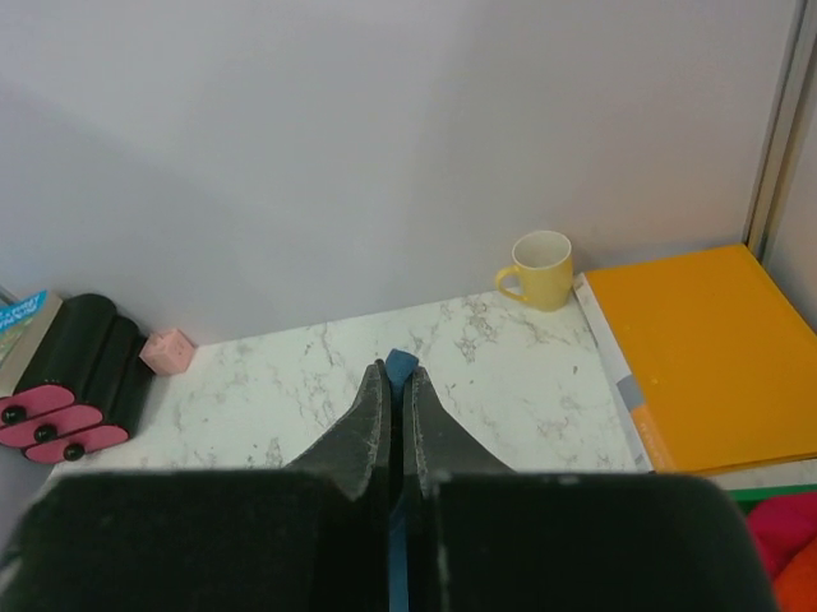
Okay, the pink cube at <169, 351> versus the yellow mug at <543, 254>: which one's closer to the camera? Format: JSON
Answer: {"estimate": "yellow mug"}
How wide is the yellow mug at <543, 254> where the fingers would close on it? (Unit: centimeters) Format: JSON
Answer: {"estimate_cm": 8.8}
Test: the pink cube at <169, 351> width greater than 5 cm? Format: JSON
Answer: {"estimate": true}
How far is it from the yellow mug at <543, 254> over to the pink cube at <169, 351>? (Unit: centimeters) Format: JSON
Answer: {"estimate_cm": 66.2}
